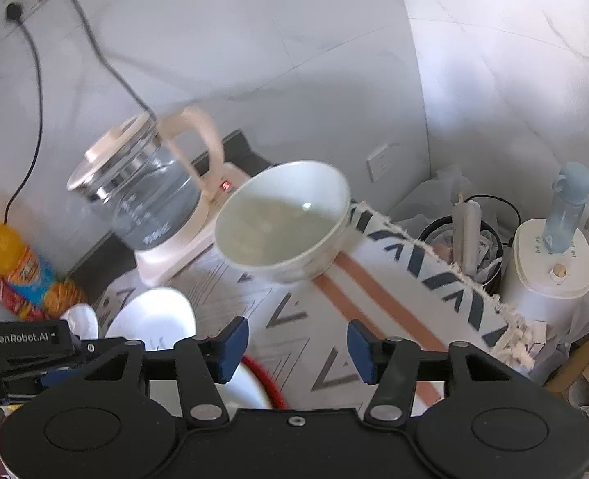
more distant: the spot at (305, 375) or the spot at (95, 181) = The spot at (95, 181)
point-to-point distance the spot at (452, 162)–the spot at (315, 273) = 79.0 cm
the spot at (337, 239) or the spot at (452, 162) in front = The spot at (337, 239)
